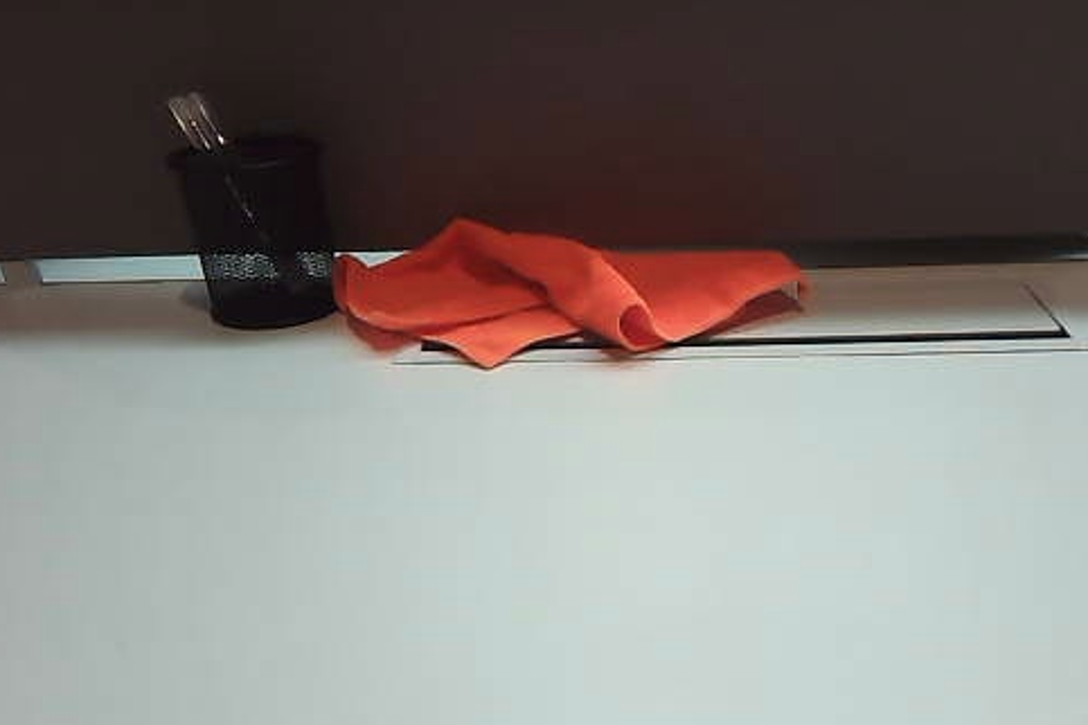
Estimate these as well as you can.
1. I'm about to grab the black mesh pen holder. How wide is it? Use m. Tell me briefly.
0.081 m, roughly.
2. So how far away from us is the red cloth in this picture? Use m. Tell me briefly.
Somewhere near 0.660 m.
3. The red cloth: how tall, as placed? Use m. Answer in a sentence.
It stands 0.039 m high.
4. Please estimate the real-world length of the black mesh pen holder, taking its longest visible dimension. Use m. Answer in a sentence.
It comes to about 0.115 m.
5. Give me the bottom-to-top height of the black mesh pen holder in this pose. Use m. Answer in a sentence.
It's 0.101 m tall.
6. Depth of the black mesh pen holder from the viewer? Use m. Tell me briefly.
Estimated at 0.629 m.
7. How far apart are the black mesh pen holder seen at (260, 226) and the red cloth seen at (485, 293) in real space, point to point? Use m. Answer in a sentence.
They're about 0.140 m apart.
